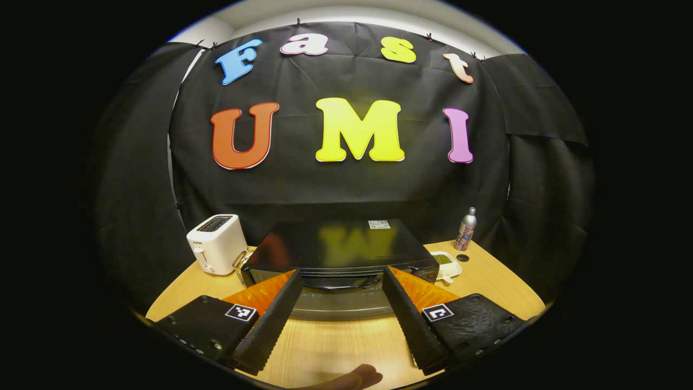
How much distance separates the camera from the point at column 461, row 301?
6.3 cm
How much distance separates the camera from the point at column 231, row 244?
43.3 cm
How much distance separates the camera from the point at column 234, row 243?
44.8 cm
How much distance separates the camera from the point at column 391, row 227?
35.4 cm
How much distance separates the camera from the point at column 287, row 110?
53.4 cm
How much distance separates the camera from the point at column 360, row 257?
25.1 cm
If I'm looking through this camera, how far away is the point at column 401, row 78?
54.3 cm
